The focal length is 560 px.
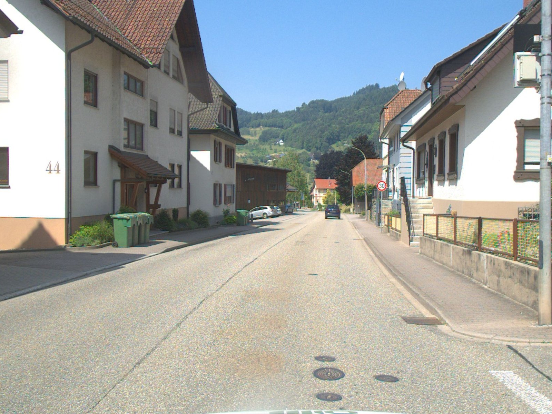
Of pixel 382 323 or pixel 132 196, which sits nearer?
pixel 382 323

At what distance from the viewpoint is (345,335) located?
6.65 meters

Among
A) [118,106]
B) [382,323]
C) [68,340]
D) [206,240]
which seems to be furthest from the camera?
[206,240]

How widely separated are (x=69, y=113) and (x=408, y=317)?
49.3 feet

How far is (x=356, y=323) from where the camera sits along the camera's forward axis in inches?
294

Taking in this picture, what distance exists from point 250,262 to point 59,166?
8251 millimetres

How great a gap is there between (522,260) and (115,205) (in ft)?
56.5

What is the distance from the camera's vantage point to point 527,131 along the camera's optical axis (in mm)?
16320

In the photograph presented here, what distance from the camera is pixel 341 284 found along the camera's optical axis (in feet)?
37.2

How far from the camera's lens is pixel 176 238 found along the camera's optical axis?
23748 millimetres

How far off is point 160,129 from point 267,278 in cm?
1823

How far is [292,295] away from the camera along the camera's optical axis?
31.6ft

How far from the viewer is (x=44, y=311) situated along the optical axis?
8403mm

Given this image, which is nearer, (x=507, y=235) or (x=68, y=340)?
(x=68, y=340)

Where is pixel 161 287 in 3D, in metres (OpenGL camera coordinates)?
(-2.12, -1.43, -10.39)

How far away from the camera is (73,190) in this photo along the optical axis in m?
19.5

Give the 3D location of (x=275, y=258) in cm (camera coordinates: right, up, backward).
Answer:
(-1, -143, -1616)

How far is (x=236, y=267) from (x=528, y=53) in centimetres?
834

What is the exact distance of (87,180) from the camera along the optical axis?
23023mm

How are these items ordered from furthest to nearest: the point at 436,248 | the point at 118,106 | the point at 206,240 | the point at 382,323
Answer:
1. the point at 206,240
2. the point at 118,106
3. the point at 436,248
4. the point at 382,323

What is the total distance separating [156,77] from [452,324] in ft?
75.8

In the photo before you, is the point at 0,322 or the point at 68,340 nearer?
the point at 68,340

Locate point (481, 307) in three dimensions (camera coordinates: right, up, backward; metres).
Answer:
(3.07, -1.43, -8.28)
